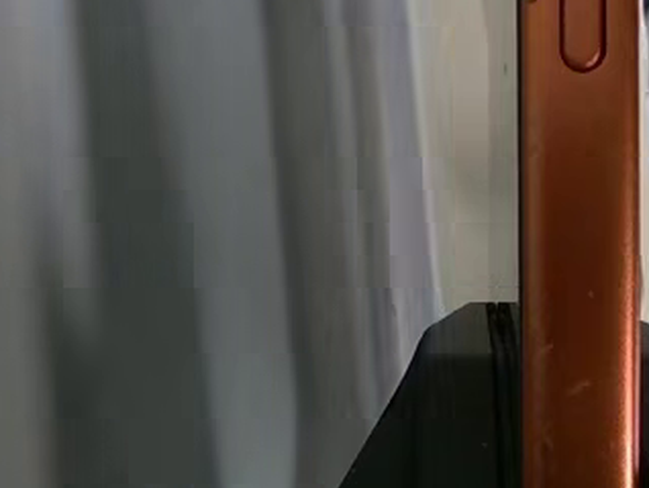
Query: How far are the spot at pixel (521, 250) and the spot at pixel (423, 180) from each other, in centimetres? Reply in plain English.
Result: The actual distance between the spot at pixel (521, 250) and the spot at pixel (423, 180) is close to 14.7 centimetres.
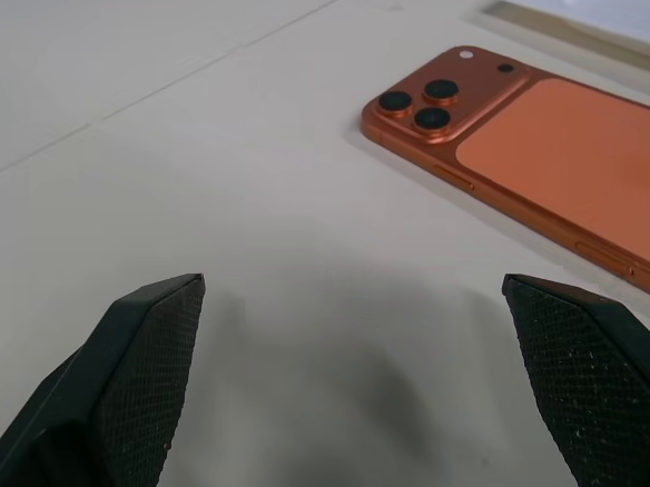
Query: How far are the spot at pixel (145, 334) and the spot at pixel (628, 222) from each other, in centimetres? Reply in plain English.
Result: The actual distance between the spot at pixel (145, 334) and the spot at pixel (628, 222) is close to 14.0 centimetres.
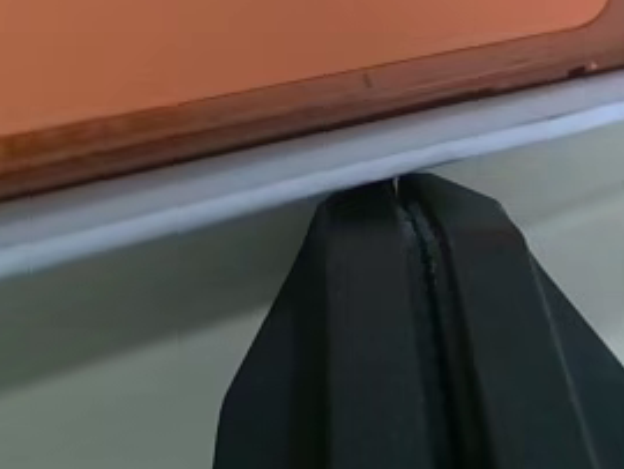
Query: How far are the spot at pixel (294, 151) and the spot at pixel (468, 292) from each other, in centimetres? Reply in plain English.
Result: The actual distance between the spot at pixel (294, 151) and the spot at pixel (468, 292) is close to 2.0 centimetres.
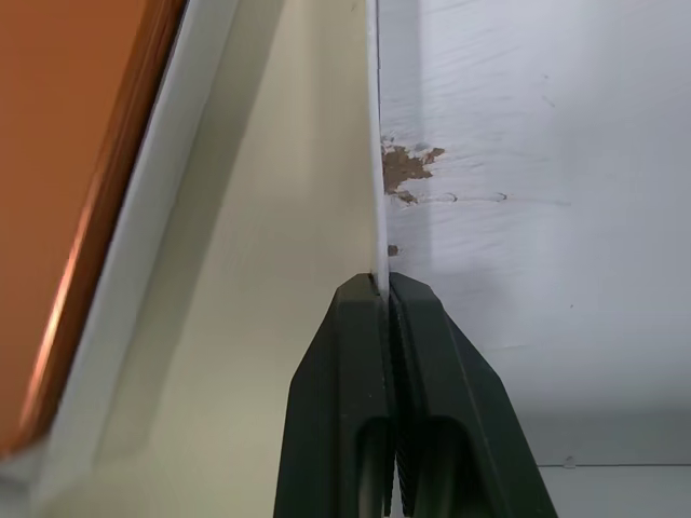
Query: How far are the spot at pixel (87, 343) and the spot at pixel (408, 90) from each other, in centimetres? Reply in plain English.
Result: The actual distance between the spot at pixel (87, 343) and the spot at pixel (408, 90) is close to 9.4 centimetres.
